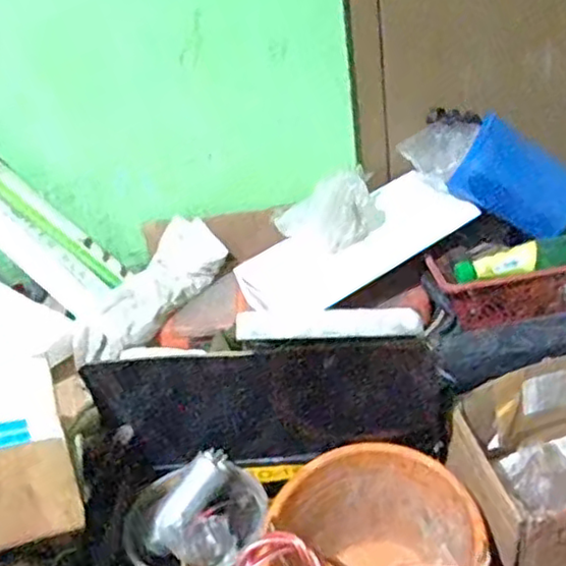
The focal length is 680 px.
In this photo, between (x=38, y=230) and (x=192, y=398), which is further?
(x=38, y=230)

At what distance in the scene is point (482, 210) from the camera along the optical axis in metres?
0.973

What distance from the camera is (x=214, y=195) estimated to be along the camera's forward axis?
42.66 inches

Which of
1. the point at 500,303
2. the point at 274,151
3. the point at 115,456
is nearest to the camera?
the point at 115,456

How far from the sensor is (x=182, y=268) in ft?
3.489

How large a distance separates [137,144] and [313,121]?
0.264 m

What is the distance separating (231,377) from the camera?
89.5cm

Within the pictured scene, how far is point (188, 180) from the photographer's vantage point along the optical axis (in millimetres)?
1073

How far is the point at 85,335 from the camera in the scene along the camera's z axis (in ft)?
3.195

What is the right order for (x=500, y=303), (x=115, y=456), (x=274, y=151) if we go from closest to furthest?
1. (x=115, y=456)
2. (x=500, y=303)
3. (x=274, y=151)

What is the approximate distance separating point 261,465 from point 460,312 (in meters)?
0.348

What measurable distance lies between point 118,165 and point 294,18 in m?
0.342

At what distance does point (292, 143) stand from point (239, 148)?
3.16 inches

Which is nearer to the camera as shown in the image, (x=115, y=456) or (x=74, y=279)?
(x=115, y=456)

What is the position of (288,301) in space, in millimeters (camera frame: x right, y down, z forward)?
(8, 27, 962)

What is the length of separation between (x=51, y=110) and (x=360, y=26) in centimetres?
46.5

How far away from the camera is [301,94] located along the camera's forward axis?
1015 mm

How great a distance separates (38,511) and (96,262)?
1.496ft

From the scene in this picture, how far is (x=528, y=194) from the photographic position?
3.124 ft

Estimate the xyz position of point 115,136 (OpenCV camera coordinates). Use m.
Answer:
(-0.247, -0.216, 1.039)

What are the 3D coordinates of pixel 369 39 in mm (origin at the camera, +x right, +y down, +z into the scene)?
(128, -362, 1016)

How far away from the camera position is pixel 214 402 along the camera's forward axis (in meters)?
0.890
